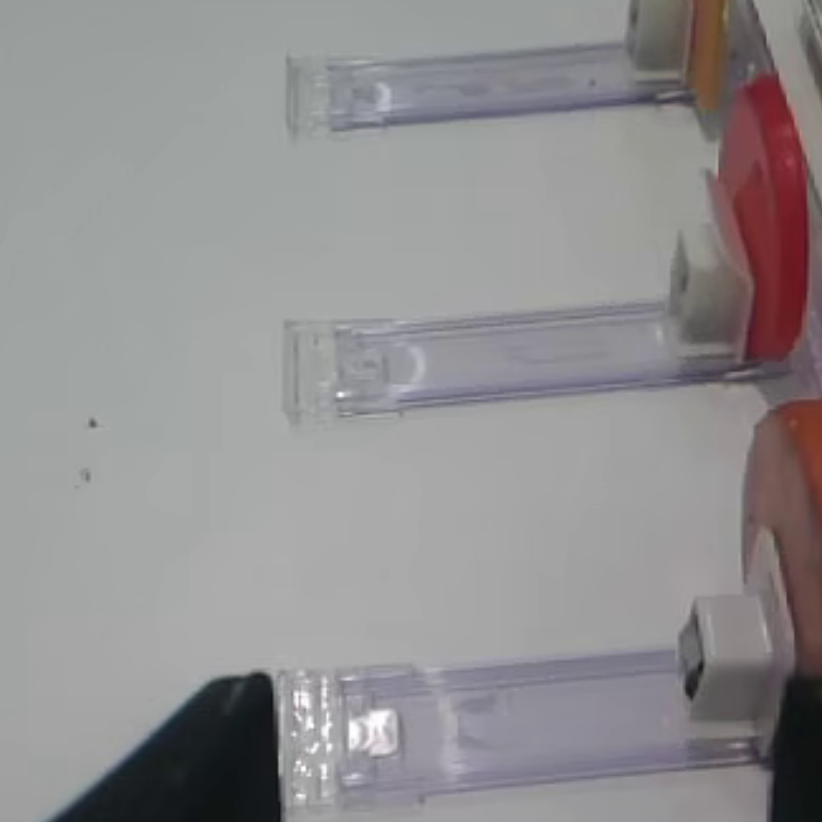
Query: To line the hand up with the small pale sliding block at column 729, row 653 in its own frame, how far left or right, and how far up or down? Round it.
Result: It's 5 centimeters right and 8 centimeters down in the gripper's frame.
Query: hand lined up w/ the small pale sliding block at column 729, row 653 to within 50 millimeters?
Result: no
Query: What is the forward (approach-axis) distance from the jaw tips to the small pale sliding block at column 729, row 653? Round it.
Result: That'd be 15 centimeters.
